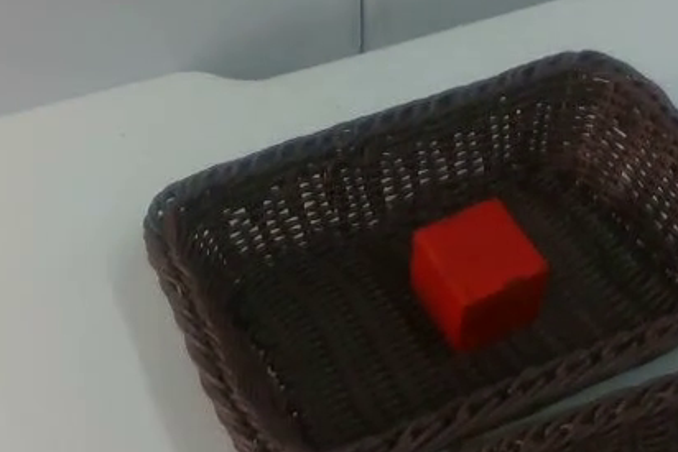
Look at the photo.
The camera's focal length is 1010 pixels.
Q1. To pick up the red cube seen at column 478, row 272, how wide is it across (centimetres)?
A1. roughly 6.3 cm

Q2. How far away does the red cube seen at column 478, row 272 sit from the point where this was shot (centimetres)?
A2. roughly 48.6 cm

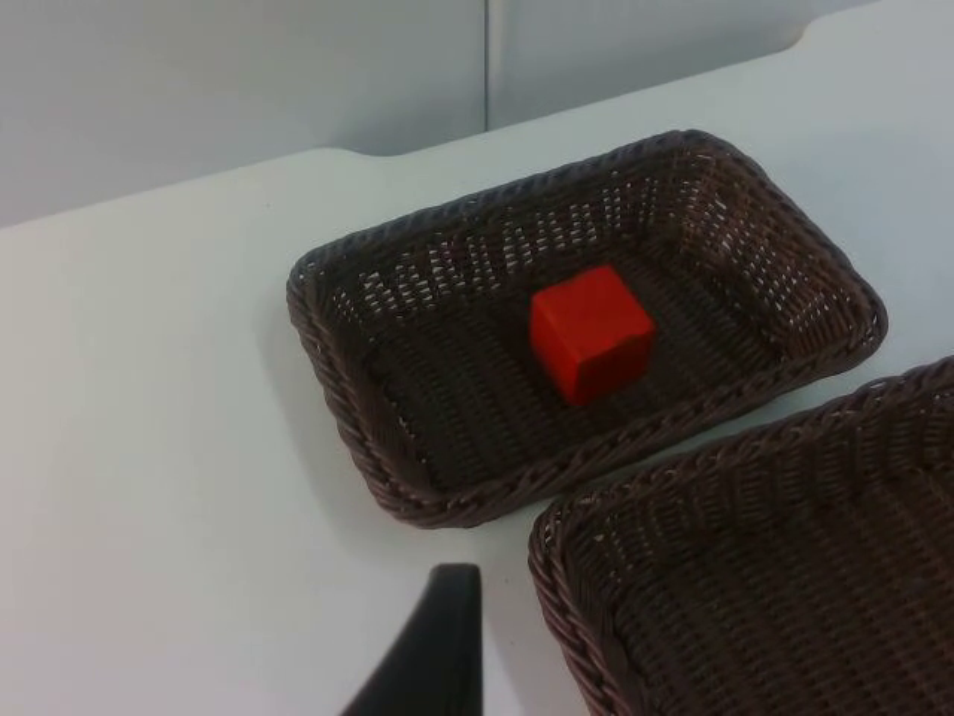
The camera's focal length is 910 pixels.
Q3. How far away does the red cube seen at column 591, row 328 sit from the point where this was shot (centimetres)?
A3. roughly 48.4 cm

